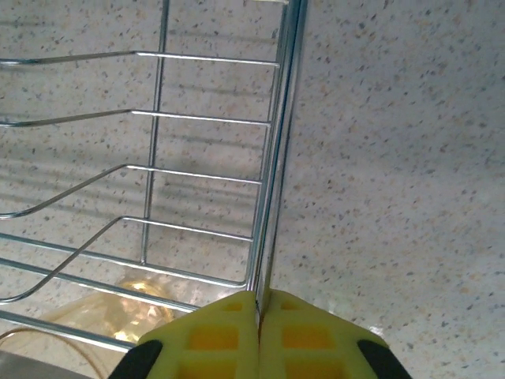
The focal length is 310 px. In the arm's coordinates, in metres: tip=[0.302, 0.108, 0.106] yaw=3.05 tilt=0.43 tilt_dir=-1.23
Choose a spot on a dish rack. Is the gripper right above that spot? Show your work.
Dish rack: at (279, 133)
Where the gripper would land: (286, 238)
Offset right in the picture ≈ 0.008 m, after correcting for the viewing angle (in raw pixels, the point is left of the landing spot)
Offset up in the picture ≈ 0.050 m
Picture right, in the arm's axes = (cos(yaw), sin(yaw)) = (cos(3.05), sin(3.05)) = (-0.996, 0.091)
Picture up, in the arm's axes = (-sin(yaw), cos(yaw)) = (-0.091, -0.996)
Move = offset right × picture right + offset up × picture up = 0.008 × (-0.996, 0.091) + 0.050 × (-0.091, -0.996) = (-0.013, -0.049) m
Goal = tip + move = (0.302, 0.108) + (-0.013, -0.049) = (0.289, 0.059) m
Distance to move = √((-0.013)² + (-0.049)²) = 0.051 m
Lined up (within 0.02 m)? 0.051 ≥ 0.02, so no
